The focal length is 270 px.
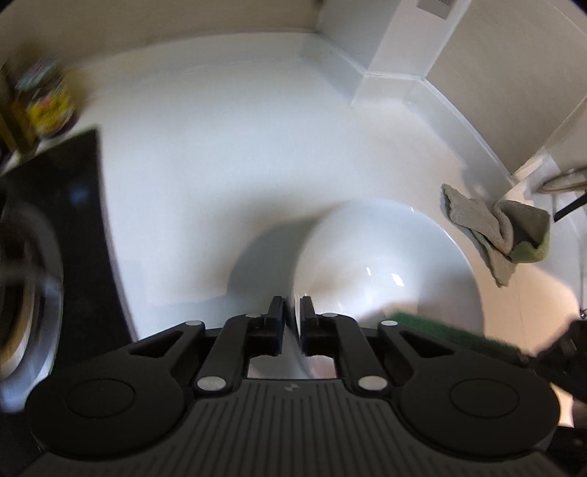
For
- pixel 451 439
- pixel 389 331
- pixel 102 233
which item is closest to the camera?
pixel 451 439

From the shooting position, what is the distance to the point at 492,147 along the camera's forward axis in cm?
33.9

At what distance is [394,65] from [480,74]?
14.6cm

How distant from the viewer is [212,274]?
221 mm

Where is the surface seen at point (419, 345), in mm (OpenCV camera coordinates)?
(40, 33, 77)

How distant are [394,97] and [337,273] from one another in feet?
1.23

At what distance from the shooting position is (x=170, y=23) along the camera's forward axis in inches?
10.39

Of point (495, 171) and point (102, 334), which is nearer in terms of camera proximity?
point (102, 334)

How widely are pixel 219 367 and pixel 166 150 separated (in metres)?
0.27

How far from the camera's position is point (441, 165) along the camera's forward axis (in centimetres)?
37.3

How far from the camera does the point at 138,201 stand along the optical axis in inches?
9.18

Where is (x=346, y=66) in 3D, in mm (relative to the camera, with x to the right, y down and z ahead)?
(80, -268, 358)

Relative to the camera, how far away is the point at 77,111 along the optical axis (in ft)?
0.86

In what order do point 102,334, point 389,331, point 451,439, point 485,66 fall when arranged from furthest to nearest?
point 485,66 → point 102,334 → point 389,331 → point 451,439

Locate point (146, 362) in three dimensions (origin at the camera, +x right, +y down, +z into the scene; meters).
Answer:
(-0.042, 0.035, 0.064)

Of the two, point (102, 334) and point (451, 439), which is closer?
point (451, 439)

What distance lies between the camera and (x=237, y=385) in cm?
6.2

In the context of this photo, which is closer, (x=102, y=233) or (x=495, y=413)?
(x=495, y=413)

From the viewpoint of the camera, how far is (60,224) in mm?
194

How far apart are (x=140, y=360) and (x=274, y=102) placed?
1.168ft

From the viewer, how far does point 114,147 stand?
0.25 metres

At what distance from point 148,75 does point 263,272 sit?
345 millimetres

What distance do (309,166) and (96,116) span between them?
0.29m
